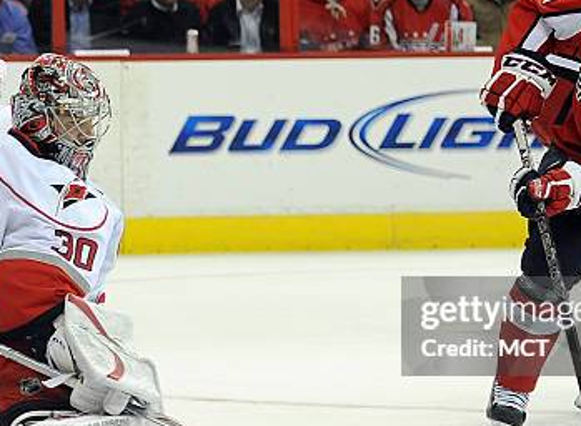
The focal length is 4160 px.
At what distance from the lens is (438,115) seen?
1695cm

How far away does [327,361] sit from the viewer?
11.5 meters

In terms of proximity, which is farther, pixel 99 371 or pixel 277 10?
pixel 277 10

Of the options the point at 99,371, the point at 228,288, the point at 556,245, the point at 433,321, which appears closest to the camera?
the point at 99,371

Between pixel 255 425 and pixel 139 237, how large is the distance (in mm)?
7180

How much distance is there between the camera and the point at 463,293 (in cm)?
1394

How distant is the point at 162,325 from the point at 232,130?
12.2ft

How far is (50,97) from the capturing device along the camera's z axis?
772 centimetres

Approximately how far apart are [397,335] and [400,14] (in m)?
4.71

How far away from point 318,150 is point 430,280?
2.24 metres

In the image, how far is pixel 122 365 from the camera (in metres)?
7.49

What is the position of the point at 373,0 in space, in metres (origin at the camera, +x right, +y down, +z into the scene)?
(0.34, -0.88, 17.23)

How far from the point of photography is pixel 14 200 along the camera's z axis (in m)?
7.69

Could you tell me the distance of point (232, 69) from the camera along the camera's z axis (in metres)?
16.8

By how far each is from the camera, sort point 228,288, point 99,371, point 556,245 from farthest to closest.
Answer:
point 228,288 → point 556,245 → point 99,371

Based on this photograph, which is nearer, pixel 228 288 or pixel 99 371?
pixel 99 371

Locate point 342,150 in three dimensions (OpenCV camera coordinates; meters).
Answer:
(0.21, -0.25, 16.92)

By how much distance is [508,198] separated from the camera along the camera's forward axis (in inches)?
669

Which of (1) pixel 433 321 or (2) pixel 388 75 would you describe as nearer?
(1) pixel 433 321

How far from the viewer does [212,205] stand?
55.3ft

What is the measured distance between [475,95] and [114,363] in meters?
9.47

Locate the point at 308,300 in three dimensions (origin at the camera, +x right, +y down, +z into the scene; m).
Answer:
(0.06, 0.30, 14.17)

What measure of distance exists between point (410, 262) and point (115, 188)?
1.27 m
